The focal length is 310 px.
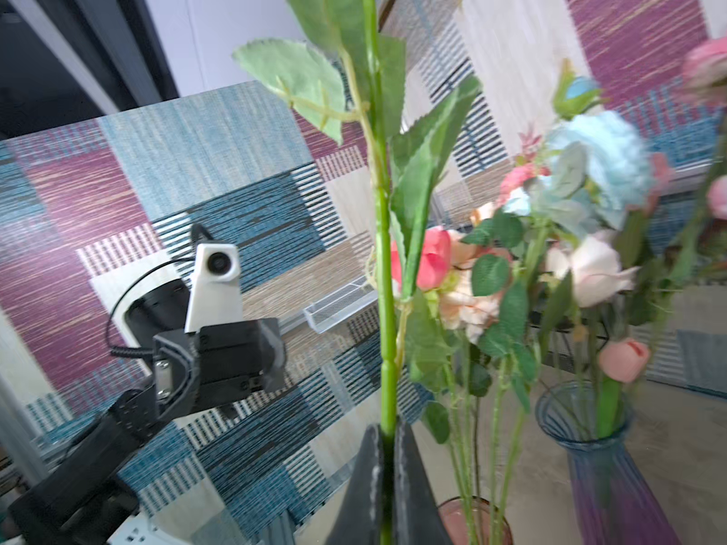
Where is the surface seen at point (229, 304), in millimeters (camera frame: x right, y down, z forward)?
(-131, 29, 318)

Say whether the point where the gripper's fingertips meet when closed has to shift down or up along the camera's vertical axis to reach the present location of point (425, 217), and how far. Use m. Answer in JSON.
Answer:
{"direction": "up", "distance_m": 0.065}

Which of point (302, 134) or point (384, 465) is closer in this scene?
point (384, 465)

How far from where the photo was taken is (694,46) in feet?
1.176

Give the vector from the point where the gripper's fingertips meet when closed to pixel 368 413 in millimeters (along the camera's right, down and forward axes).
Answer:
(11, 322, 774)

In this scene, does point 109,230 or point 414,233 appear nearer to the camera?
point 414,233

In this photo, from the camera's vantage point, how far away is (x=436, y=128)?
86mm

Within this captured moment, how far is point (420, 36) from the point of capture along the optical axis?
71.0 cm

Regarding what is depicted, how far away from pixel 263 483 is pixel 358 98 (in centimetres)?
89.4

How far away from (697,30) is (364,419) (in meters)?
0.942

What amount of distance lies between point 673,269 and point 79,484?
641 millimetres

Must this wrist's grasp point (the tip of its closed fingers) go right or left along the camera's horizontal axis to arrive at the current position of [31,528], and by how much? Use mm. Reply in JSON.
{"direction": "left", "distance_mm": 393}

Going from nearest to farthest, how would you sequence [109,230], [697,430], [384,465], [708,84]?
[384,465] → [708,84] → [697,430] → [109,230]

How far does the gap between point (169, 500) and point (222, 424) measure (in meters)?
0.166

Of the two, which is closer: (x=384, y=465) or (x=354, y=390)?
(x=384, y=465)

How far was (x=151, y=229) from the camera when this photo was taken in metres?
0.703

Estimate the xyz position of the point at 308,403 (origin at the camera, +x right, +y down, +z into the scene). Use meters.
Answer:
(-0.138, 0.318, 0.815)

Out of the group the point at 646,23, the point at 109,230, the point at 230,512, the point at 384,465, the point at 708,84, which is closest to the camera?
the point at 384,465

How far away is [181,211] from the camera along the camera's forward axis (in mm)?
723

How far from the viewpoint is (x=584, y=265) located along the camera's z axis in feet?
0.754

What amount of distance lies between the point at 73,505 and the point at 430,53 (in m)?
0.948

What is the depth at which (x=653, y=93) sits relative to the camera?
410mm

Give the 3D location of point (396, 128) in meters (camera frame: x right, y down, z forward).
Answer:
(0.011, -0.043, 0.096)

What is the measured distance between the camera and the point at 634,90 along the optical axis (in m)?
0.425

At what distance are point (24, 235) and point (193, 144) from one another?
342mm

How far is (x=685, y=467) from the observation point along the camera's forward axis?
424 mm

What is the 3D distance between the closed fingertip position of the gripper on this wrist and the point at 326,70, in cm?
11.1
